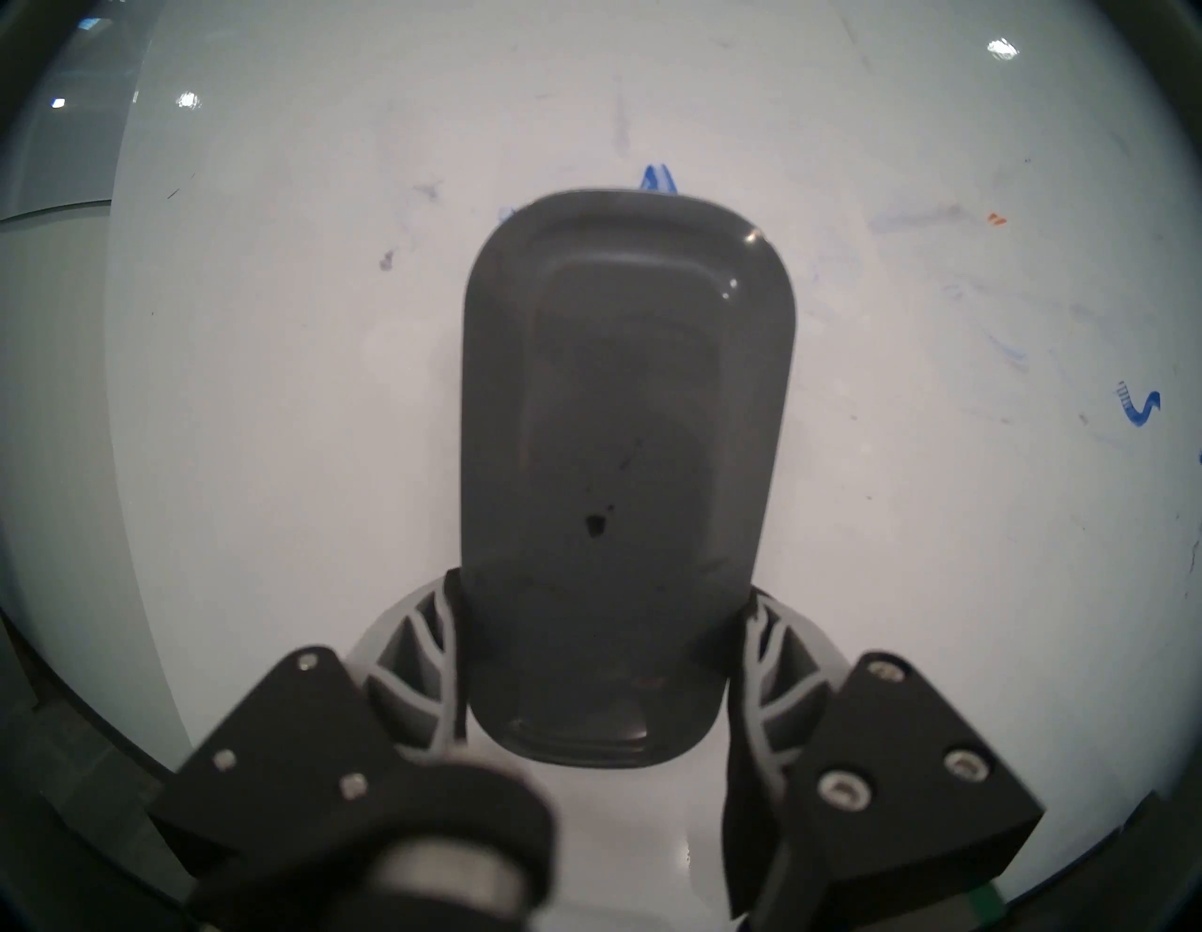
Q1. How wide do my fingers need to spread to hold the dark grey eraser at column 627, row 455 (inches)? Tell me briefly.
A1. My estimate is 2.5 inches.

